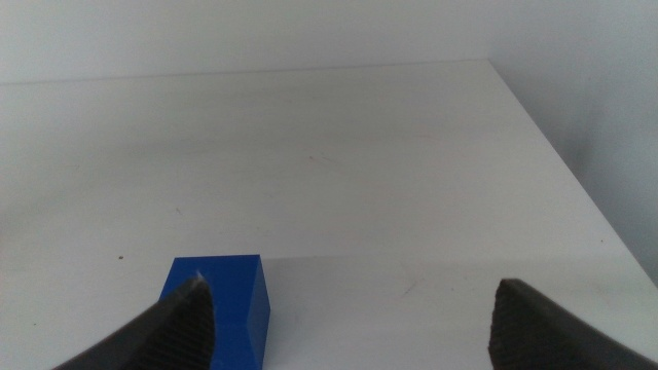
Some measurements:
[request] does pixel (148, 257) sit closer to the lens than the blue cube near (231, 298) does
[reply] No.
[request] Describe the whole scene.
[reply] A plain, pale grey surface fills most of the view, with light walls or panels along its back and right side. A solid blue block sits toward the lower left, partly hidden by one of the two dark gripper fingers that reach in from the bottom corners. The rest of the surface is empty apart from a few small specks and marks.
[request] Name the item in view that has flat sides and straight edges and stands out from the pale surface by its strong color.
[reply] a blue block
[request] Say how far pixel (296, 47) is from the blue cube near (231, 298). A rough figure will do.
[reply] 17 inches.
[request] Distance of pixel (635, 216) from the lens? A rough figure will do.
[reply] 21 inches.
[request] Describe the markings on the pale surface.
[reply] a few small dark specks and faint scuffs
